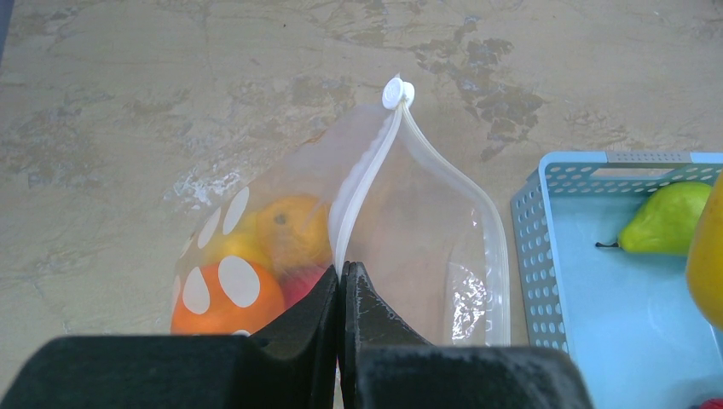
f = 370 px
Q1. Which object has the greater depth, the spot at (95, 112) or the spot at (666, 199)?
A1. The spot at (95, 112).

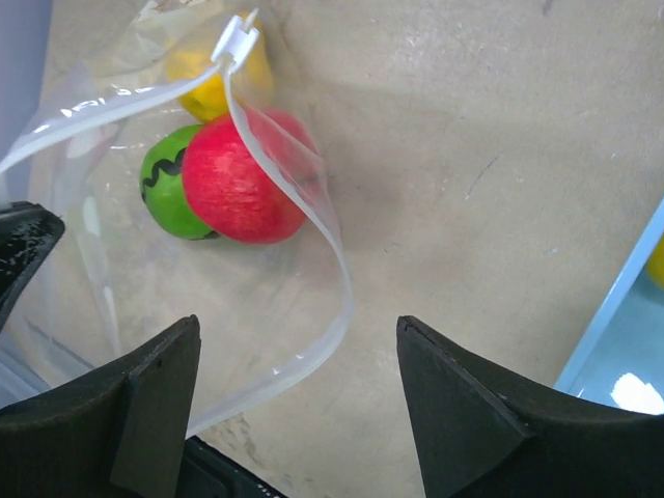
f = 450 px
Q2. Which object has the greater depth, the spot at (627, 240) or the spot at (573, 409)?
A2. The spot at (627, 240).

